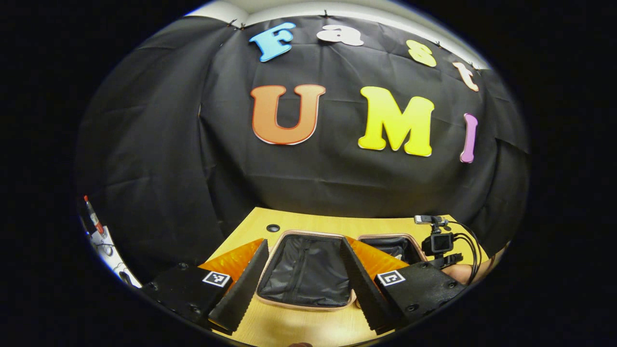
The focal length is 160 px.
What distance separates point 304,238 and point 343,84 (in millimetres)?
649

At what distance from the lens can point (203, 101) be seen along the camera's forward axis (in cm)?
53.9

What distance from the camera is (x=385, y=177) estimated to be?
561 millimetres

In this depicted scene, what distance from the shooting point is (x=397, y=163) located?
1.767 ft

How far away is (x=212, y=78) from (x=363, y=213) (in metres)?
1.048

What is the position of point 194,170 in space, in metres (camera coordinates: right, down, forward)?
(-0.505, -0.024, 0.547)

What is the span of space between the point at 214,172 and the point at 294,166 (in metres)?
0.396

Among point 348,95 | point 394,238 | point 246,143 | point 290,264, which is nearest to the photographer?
point 290,264

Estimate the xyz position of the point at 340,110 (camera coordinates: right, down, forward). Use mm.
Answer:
(125, -279, 524)

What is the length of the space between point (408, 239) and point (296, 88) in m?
0.750

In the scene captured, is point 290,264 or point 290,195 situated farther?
point 290,195

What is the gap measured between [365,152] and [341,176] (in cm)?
14.4

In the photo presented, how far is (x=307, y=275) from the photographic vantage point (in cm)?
28.9

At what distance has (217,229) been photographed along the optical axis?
63.0 cm

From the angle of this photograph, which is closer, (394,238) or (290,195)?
(394,238)

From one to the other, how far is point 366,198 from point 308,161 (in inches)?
11.75

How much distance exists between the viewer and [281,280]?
26.3 cm

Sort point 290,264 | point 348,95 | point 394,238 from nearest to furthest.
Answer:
point 290,264
point 394,238
point 348,95

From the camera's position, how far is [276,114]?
1.827ft

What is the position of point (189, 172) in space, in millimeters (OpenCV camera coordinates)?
(-522, -14, 526)

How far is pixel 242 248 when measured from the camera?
0.112 metres

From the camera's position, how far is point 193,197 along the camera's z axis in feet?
1.779

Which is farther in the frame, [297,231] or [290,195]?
[290,195]
